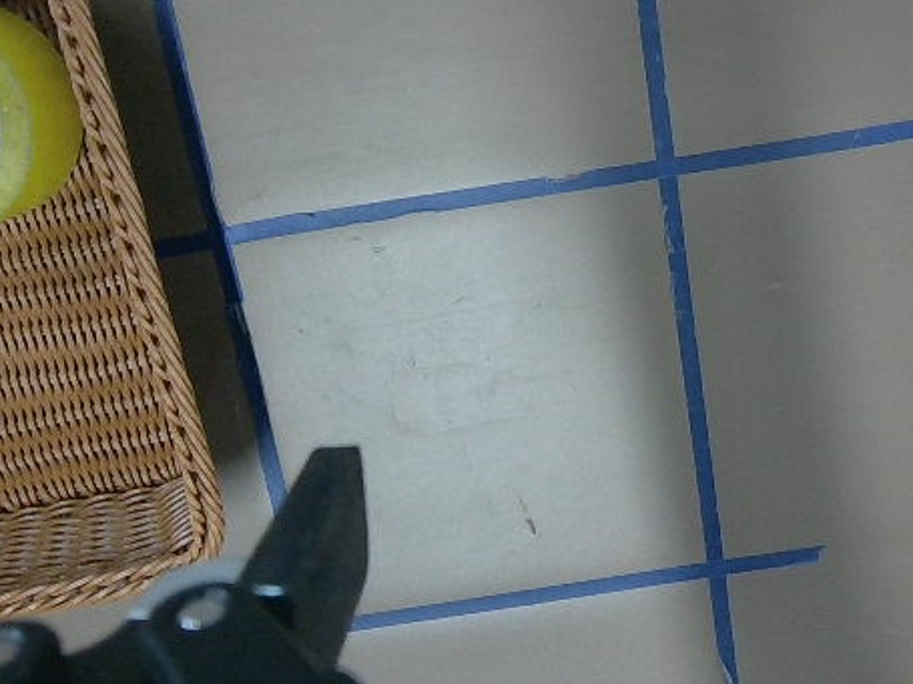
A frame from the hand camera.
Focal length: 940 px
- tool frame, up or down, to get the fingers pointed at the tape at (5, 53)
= up
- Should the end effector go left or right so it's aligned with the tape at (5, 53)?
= left
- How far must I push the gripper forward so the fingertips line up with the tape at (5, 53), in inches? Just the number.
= 10.6
